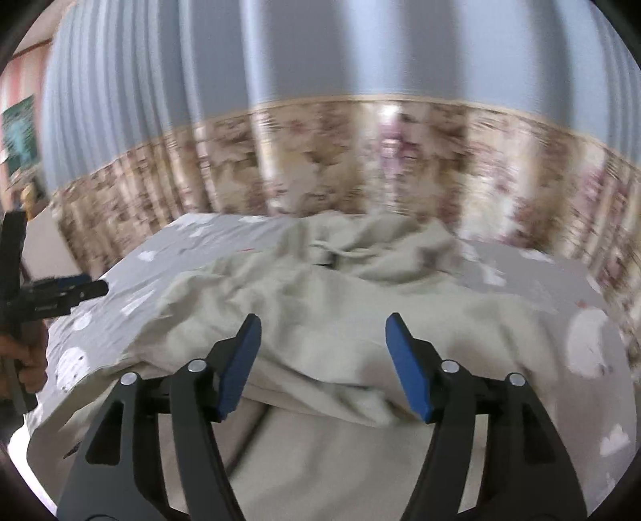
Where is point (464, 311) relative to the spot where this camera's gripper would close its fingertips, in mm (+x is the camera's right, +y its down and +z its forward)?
(110, 6, 35)

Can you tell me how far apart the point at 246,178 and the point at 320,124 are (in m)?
0.26

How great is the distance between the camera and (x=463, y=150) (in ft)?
1.36

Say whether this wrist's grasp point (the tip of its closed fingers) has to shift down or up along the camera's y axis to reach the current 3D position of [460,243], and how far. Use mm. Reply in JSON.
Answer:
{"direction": "up", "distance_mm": 58}

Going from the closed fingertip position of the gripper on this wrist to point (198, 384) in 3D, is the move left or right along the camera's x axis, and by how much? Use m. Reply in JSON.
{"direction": "left", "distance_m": 0.039}

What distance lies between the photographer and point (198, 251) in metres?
0.46

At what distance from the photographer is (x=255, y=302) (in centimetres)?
26.7

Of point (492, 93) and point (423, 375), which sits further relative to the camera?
point (492, 93)

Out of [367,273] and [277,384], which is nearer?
[277,384]

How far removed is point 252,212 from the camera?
26.48 inches

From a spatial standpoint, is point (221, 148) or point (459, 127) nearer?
point (459, 127)

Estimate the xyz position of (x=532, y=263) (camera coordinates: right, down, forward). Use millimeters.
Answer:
(363, 12, 309)

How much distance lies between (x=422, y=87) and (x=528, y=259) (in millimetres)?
354

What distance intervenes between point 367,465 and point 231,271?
1.001ft

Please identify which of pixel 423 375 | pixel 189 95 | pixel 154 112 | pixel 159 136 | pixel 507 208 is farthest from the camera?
pixel 159 136

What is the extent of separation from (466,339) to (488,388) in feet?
0.33

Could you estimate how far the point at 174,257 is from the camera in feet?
1.49

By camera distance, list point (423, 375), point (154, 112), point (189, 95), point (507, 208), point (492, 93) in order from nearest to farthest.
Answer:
point (423, 375) < point (492, 93) < point (507, 208) < point (189, 95) < point (154, 112)

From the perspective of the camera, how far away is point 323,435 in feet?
0.56

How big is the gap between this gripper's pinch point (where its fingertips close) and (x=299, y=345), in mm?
78

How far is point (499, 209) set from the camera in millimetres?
395

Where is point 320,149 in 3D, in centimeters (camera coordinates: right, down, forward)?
(-0.1, -22.6, 48.9)

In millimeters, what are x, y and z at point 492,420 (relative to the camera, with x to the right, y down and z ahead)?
(57, 55, 54)

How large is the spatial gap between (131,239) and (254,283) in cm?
113.5

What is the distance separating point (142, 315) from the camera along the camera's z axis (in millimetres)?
313

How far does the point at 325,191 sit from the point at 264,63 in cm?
31.3

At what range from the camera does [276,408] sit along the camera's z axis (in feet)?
0.65
